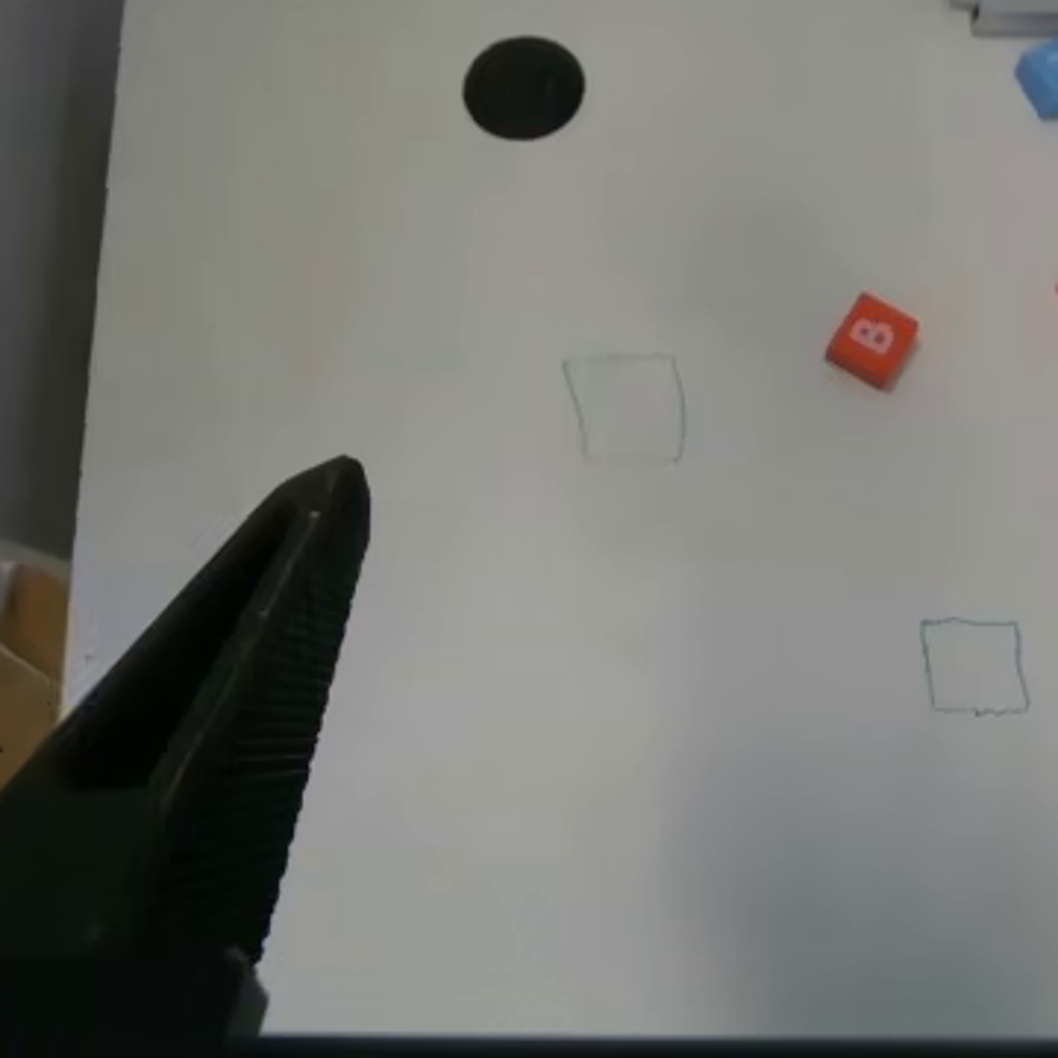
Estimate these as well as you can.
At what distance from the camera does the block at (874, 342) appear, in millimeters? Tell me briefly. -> In this image, the depth of the block at (874, 342) is roughly 407 millimeters.
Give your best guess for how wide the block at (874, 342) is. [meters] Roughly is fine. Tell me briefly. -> Width-wise, the block at (874, 342) comes in at 0.03 meters.
